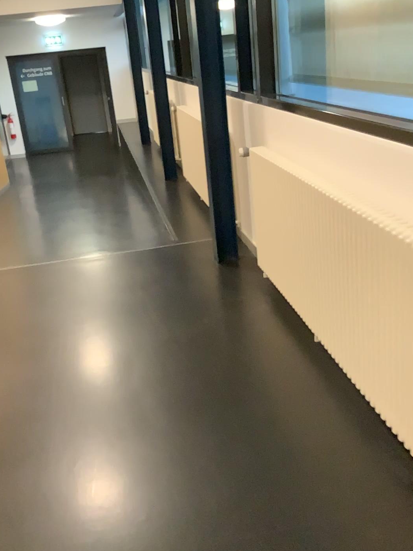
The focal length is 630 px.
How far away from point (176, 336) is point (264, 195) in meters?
0.98

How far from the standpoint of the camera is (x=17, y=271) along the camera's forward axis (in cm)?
468

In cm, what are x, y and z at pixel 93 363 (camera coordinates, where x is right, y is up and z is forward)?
(-57, -44, 316)

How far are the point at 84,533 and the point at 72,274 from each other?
2.67 meters

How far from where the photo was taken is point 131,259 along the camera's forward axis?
183 inches

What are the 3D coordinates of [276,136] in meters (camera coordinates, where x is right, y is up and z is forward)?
(0.39, 0.77, 3.49)

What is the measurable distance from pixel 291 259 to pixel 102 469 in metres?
1.47

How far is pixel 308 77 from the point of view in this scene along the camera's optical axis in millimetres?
4021

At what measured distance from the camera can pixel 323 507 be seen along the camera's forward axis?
2015mm

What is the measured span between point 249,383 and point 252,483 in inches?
27.5

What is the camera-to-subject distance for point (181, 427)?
254 cm

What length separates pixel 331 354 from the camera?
2.84m

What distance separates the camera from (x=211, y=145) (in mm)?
4377

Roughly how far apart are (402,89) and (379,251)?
835 millimetres

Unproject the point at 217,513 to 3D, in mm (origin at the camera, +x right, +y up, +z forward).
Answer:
(35, -779, 2043)

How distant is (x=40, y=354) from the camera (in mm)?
3319

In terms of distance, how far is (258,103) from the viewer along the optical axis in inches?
151

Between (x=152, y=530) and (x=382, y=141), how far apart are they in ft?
5.00
